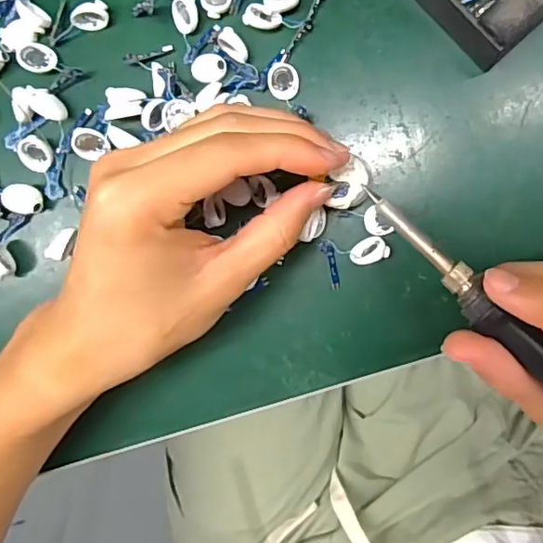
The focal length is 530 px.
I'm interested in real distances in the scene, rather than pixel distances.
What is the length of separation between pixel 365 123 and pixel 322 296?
9.2 centimetres

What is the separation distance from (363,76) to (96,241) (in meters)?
0.152

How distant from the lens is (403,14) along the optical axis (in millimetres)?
255

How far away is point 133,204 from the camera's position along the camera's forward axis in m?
0.195

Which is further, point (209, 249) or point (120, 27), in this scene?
point (120, 27)

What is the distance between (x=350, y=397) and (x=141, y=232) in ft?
1.079

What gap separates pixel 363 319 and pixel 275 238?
8.0 cm

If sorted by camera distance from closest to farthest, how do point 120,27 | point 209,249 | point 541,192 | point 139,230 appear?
1. point 139,230
2. point 209,249
3. point 541,192
4. point 120,27

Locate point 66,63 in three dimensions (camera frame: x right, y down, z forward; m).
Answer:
(-0.108, -0.112, 0.290)

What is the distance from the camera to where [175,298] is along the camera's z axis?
0.226 meters

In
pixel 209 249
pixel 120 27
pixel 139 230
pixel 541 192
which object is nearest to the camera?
pixel 139 230

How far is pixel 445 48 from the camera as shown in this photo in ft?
0.826

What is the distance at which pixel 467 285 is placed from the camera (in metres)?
0.219

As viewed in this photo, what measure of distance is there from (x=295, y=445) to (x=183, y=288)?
0.263 meters

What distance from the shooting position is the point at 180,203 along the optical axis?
19.8cm

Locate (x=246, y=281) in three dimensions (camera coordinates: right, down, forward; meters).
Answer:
(-0.009, 0.003, 0.233)

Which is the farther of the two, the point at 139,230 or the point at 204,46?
the point at 204,46

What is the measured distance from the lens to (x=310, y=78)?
26.9 centimetres

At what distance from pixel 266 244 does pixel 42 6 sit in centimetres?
18.9

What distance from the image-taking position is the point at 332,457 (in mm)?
467

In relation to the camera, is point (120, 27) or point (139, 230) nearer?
point (139, 230)

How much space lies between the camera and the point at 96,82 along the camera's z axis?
291mm

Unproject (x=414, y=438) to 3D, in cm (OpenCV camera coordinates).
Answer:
(11.7, 13.0, 44.6)
